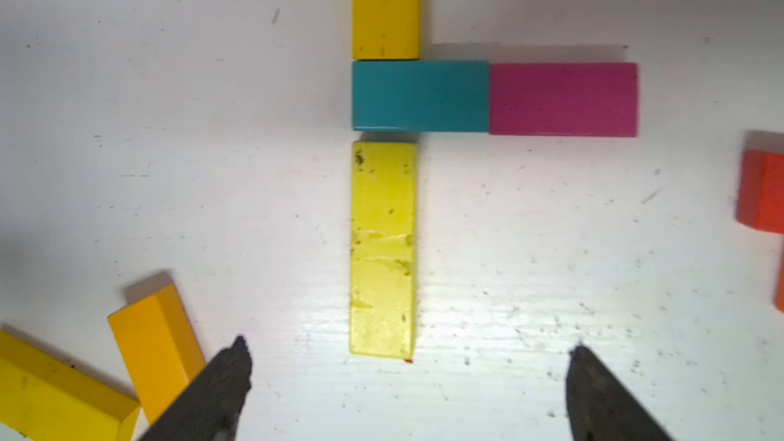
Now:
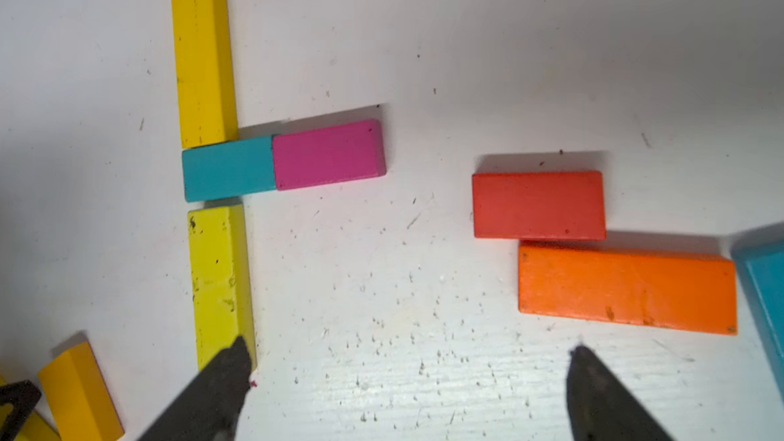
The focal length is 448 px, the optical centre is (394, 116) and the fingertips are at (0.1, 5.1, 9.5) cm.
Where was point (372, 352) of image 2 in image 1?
[574, 340]
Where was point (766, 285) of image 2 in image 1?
out of view
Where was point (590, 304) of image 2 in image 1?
out of view
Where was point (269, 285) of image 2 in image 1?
[444, 246]
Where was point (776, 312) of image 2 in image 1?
out of view
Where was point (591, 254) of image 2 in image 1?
out of view
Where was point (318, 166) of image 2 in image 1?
[551, 112]
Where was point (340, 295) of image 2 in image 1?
[539, 270]
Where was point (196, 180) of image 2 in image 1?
[371, 103]
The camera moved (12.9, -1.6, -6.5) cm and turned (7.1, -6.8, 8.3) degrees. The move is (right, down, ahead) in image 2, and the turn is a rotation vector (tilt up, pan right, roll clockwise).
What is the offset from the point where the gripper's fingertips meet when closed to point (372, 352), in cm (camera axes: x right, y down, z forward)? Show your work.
Match in image 1: (574, 340)
Lens distortion: small
Without the rotation = (574, 340) rotated by (-7.1, 6.8, -8.3) degrees = (696, 395)
Disparity in x = 696 - 372 = 324 px
Pixels from centre = 696 - 394 = 302 px
Depth = (focal length * move right - pixels from centre * move ahead) / disparity = (448 * 12.9 - 302 * (-6.5)) / 324 = (5779.2 - (-1963)) / 324 = 7742.2 / 324 = 23.9 cm
Right of the camera ~ -1.1 cm
Down from the camera ~ 11.7 cm
From the fingertips = (right, down, depth) - fingertips = (-1.1, 11.7, 23.9) - (0.1, 5.1, 9.5) = (-1.2, 6.6, 14.4) cm
If I closed now, would that point be between the fingertips? no
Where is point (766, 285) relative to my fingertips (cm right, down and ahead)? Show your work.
Match in image 1: out of view, so can't triangulate
Depth ~ 18.7 cm
Right of the camera ~ 15.6 cm
Down from the camera ~ 6.6 cm
From the fingertips = (right, down, depth) - fingertips = (15.6, 6.6, 18.7) - (0.1, 5.1, 9.5) = (15.5, 1.5, 9.2) cm
If I closed now, would that point be between the fingertips? no
